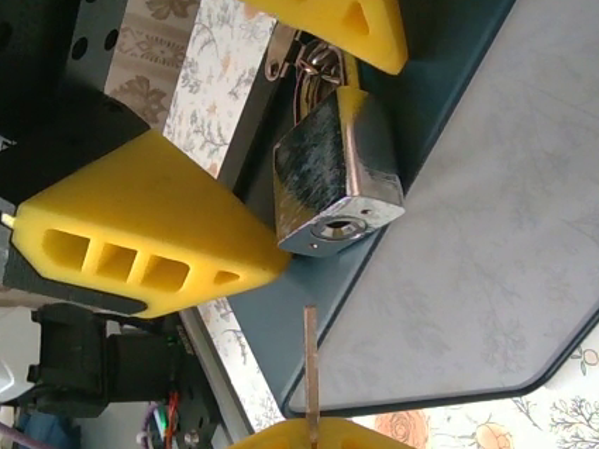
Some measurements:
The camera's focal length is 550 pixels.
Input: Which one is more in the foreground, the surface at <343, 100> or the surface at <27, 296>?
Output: surface at <343, 100>
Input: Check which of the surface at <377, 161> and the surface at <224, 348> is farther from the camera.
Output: surface at <224, 348>
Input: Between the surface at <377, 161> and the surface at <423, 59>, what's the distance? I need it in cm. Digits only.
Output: 2.2
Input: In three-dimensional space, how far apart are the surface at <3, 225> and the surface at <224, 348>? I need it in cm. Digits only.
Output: 35.1
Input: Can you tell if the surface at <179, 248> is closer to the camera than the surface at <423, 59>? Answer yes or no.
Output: No.
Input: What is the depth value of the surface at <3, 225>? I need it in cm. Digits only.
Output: 12.2
